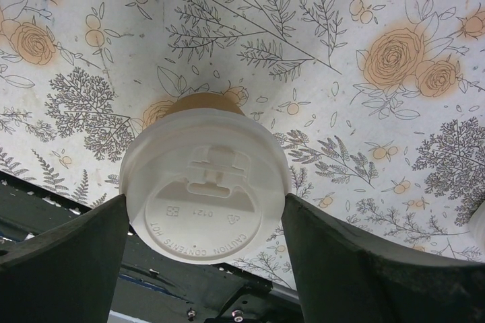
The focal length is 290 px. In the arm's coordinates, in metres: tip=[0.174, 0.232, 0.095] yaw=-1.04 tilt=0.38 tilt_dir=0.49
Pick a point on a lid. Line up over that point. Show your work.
Lid: at (206, 185)
Spot straight below the gripper: (204, 200)
Error right in the picture: about 0.001 m
Error up in the picture: about 0.013 m
Picture right, in the arm's axes = (cos(yaw), sin(yaw)) = (cos(-1.04), sin(-1.04)) = (0.506, -0.862)
Picture up, in the arm's axes = (-sin(yaw), cos(yaw)) = (0.862, 0.506)
Move = error right * picture right + error up * picture up = 0.001 * (0.506, -0.862) + 0.013 * (0.862, 0.506) = (0.012, 0.006) m
New position = tip + move = (0.174, 0.232) + (0.012, 0.006) = (0.186, 0.238) m
Distance to move = sqrt(0.012^2 + 0.006^2) = 0.013 m
Lined up before moving (within 0.02 m)? 0.013 < 0.02, so yes
